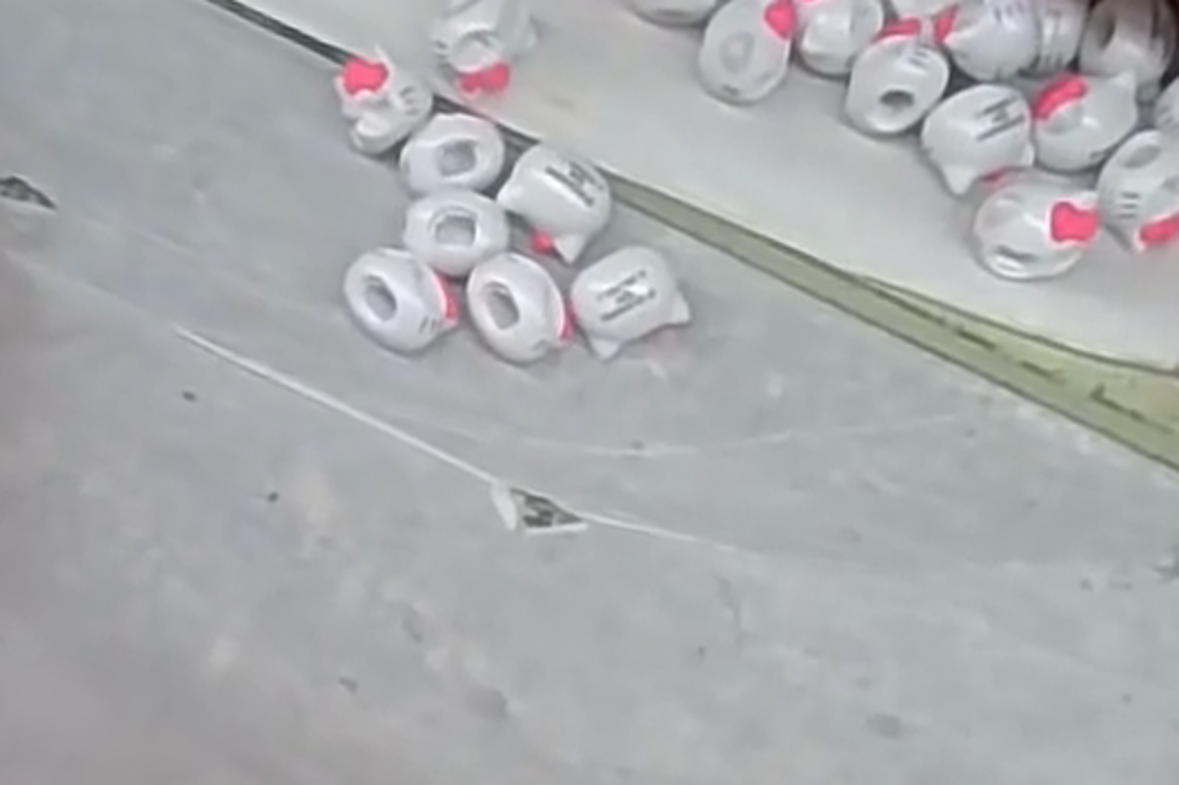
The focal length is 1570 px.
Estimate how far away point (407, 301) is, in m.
0.367
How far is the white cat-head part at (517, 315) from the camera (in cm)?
37.6
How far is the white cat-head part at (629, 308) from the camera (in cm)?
37.8
